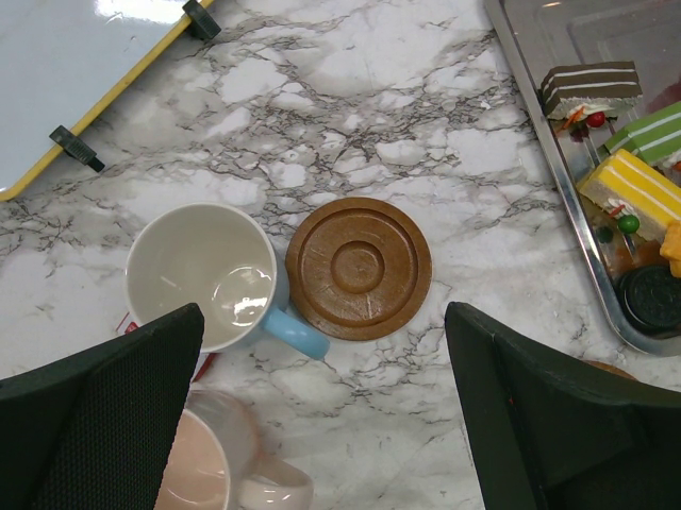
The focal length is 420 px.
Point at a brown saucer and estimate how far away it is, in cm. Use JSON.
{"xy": [358, 257], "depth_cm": 31.8}
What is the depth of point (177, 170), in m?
0.345
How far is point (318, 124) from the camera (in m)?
0.349
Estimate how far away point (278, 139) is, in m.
0.347
